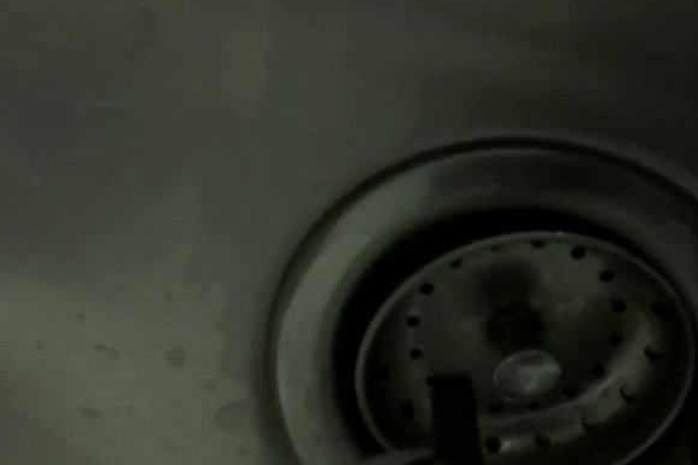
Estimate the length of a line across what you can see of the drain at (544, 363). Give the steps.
Actual size ≈ 7.4 cm
Edge pixels: (384, 297), (673, 417)
Size in the image = √((673 - 384)² + (417 - 297)²) = 313 px
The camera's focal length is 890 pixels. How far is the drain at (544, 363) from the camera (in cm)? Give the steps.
Distance = focal length × actual size / size in the image = 890 × 7.4 / 313 = 21.0 cm
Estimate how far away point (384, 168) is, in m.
0.184
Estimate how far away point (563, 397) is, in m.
0.214
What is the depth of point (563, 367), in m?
0.211
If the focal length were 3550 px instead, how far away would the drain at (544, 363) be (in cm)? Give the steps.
Distance = focal length × actual size / size in the image = 3550 × 7.4 / 313 = 83.9 cm
